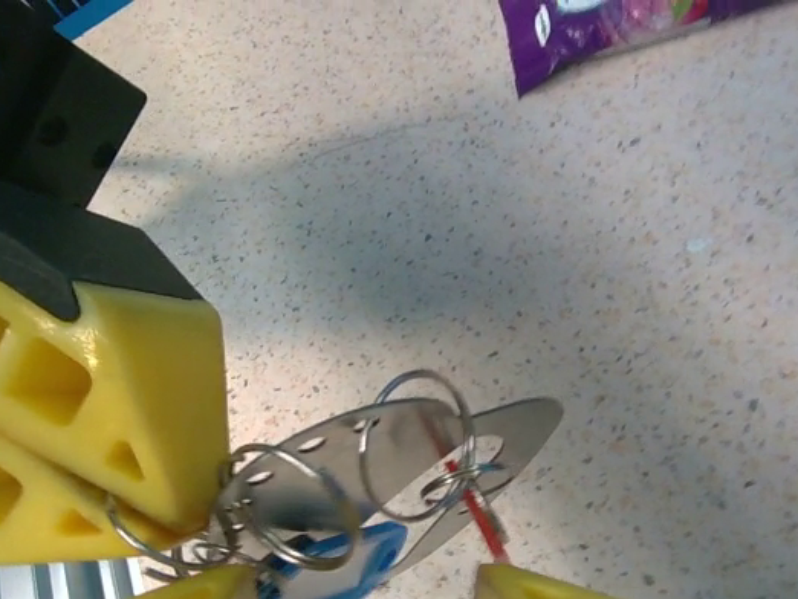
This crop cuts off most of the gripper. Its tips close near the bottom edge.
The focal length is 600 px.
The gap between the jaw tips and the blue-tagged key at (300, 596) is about 1.8 cm.
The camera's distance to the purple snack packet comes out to 29.9 cm.
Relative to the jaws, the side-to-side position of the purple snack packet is 9.8 cm to the right.
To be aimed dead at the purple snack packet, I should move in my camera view up.
